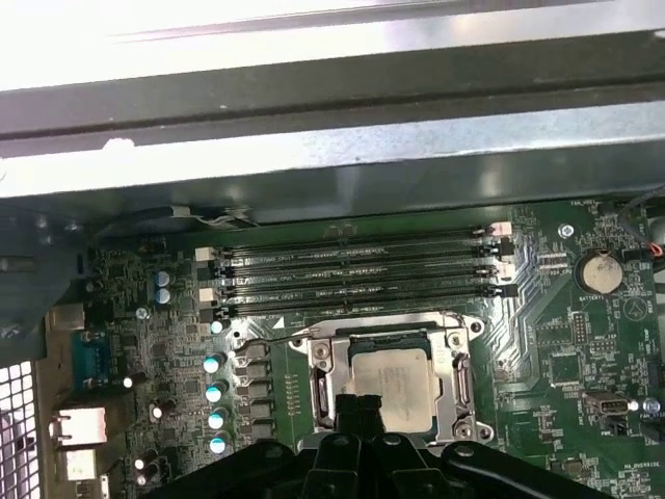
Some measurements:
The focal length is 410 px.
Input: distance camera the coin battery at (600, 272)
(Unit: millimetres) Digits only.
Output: 210
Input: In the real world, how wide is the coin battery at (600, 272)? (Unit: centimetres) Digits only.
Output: 2.4
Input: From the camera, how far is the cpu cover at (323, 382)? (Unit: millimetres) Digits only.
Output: 213
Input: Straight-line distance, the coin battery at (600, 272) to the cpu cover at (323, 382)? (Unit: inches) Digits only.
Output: 6.0
